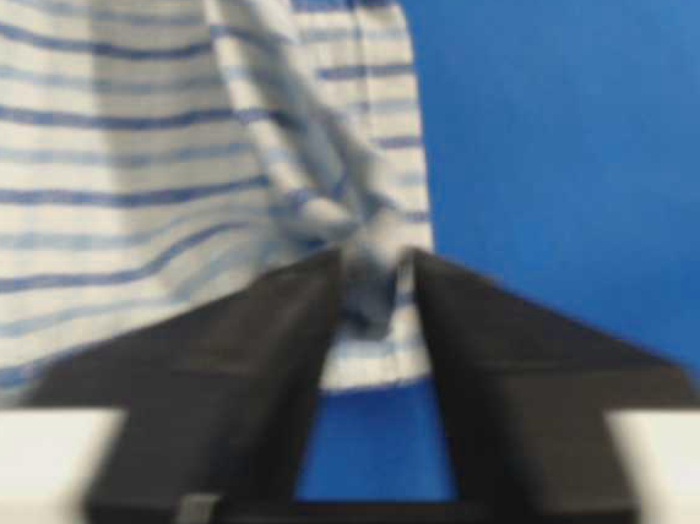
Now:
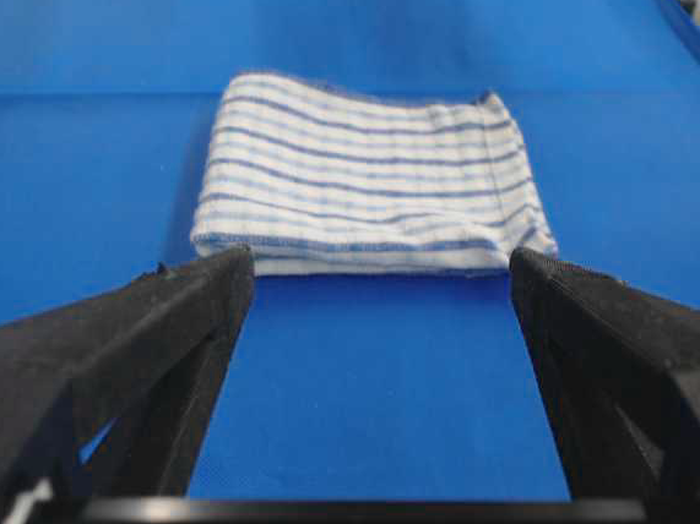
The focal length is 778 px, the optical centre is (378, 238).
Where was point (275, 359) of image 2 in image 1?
out of view
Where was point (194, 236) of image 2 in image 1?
out of view
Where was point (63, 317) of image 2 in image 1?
on the gripper
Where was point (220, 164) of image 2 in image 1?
out of view
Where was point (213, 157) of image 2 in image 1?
out of view
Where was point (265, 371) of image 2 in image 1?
out of view
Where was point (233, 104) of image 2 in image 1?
out of view
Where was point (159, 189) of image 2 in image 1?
out of view
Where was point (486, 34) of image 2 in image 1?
out of view
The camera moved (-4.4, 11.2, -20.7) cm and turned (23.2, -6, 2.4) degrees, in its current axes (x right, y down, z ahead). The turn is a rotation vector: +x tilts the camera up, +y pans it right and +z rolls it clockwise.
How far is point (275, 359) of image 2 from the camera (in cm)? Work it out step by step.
Match in image 1: out of view, so can't triangulate
Depth by eye: about 35.3 cm
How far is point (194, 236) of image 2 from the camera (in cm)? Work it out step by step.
Match in image 1: out of view, so can't triangulate
Depth by eye: about 36.1 cm
